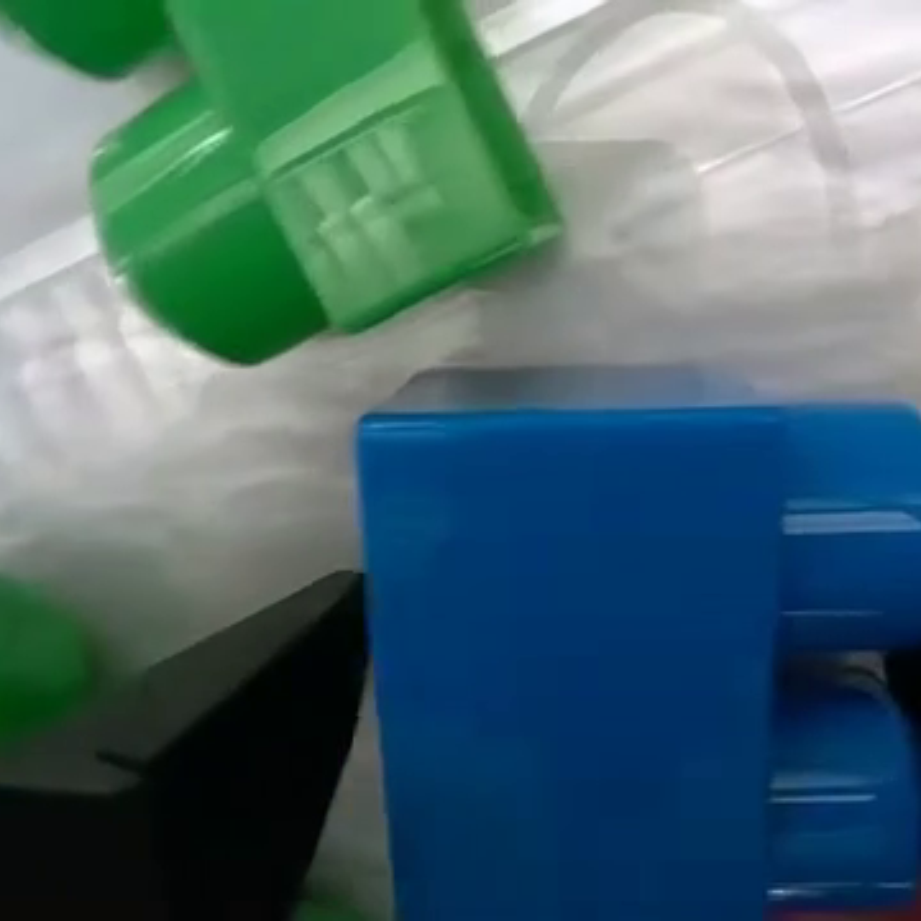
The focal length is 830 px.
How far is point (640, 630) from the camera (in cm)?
7.6
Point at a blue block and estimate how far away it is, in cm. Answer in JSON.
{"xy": [569, 643], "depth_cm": 7.6}
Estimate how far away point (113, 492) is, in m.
0.110
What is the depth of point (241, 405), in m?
0.106
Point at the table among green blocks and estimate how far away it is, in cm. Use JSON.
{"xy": [211, 474], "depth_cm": 10.9}
